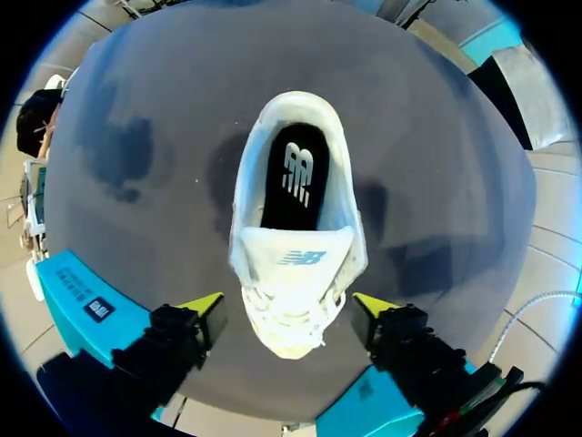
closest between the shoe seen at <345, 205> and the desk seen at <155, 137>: shoe
